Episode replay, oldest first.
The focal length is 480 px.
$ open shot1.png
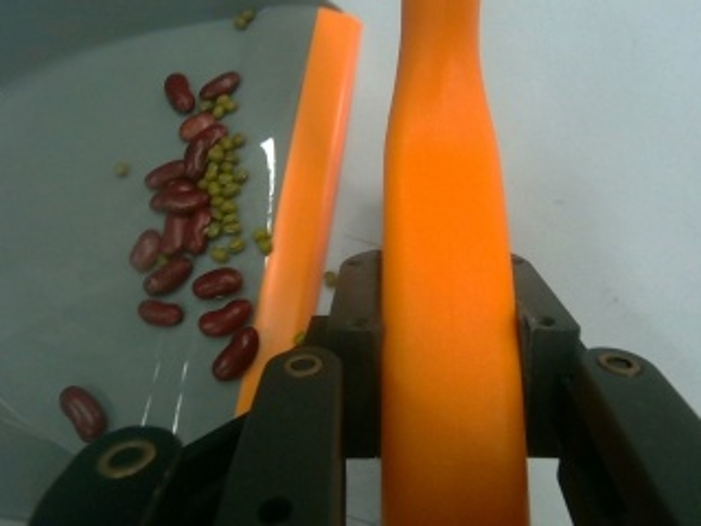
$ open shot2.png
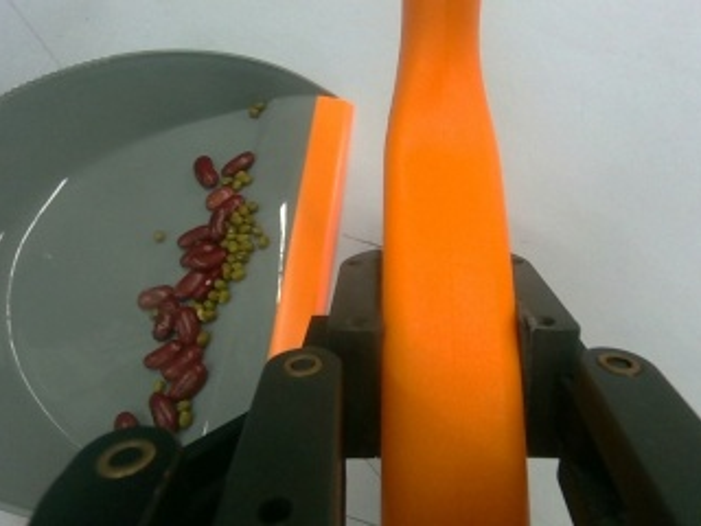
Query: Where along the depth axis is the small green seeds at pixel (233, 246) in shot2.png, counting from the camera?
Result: 18.8 centimetres
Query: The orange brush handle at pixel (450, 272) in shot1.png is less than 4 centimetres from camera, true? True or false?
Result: false
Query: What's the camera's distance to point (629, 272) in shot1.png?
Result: 14.5 centimetres
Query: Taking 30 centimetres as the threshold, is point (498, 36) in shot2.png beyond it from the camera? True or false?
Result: false
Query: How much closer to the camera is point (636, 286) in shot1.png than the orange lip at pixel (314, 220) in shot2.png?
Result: 4.7 centimetres
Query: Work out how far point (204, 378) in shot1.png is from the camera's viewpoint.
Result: 14.8 centimetres
